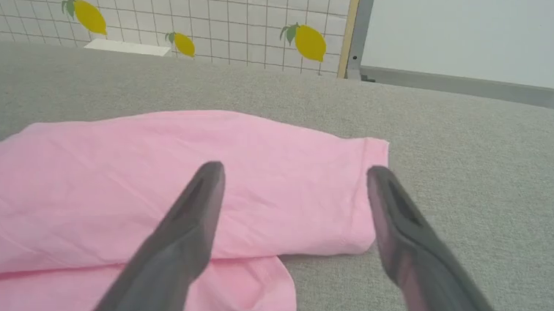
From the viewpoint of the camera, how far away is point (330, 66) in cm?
93.7

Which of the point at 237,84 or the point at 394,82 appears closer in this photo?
the point at 237,84

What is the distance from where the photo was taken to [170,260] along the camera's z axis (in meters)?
0.077

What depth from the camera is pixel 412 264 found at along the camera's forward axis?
7.6 centimetres

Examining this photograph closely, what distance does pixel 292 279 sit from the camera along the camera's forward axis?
0.208 m

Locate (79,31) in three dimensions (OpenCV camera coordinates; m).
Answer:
(-0.547, -0.344, 0.988)

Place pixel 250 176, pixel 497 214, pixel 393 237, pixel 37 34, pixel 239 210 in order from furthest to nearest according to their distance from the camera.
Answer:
1. pixel 37 34
2. pixel 497 214
3. pixel 250 176
4. pixel 239 210
5. pixel 393 237

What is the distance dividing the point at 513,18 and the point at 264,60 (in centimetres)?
69.7

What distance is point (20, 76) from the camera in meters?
0.380

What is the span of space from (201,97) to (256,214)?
0.183 m

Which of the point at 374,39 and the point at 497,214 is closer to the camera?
the point at 497,214

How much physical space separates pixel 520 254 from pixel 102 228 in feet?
0.879

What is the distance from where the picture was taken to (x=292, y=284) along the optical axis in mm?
204

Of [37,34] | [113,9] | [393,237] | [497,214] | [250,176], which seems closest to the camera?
[393,237]

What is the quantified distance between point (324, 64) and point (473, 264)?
0.773m

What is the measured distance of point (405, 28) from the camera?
40.50 inches

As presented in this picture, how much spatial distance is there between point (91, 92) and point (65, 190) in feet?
0.615

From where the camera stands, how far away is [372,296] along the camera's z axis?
0.215 meters

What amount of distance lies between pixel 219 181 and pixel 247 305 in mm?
119

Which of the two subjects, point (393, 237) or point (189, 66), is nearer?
point (393, 237)

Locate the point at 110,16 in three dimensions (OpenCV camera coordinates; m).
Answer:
(-0.442, -0.370, 0.945)

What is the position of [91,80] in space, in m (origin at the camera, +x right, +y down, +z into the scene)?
(-0.197, -0.079, 0.382)

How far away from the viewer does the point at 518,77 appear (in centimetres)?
106.7
